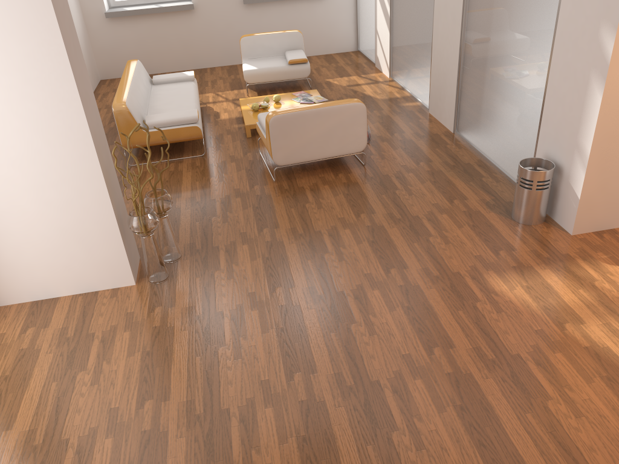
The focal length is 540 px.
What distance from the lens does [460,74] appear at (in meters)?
5.37

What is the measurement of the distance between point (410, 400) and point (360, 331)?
578 millimetres

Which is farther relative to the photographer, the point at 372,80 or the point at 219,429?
the point at 372,80

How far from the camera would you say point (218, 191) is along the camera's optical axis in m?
4.93

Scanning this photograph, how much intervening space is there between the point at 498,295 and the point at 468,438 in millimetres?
1136

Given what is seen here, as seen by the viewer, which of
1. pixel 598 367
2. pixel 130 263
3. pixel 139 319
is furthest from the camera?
pixel 130 263

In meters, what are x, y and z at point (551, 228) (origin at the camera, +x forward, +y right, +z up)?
(4.01, 1.81, 0.02)

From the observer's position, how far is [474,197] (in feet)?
14.7

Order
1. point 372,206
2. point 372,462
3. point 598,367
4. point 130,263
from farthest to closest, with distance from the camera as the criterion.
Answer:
point 372,206, point 130,263, point 598,367, point 372,462

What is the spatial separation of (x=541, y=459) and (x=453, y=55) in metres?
4.16

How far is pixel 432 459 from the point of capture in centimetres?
244

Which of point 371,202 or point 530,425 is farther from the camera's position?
point 371,202

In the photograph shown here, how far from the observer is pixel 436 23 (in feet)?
18.8

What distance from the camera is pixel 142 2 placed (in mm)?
8499

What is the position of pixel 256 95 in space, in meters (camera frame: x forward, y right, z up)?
(7.36, -0.73, 1.87)

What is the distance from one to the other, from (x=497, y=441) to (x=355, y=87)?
5693mm

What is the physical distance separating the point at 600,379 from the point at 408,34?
16.6 ft

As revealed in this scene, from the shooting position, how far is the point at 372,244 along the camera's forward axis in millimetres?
3992

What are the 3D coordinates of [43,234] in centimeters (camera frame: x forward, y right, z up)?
(345, -171, -1)

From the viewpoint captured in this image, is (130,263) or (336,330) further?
(130,263)

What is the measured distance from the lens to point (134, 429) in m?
2.70

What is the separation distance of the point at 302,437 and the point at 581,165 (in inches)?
104

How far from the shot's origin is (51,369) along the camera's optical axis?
10.2 feet
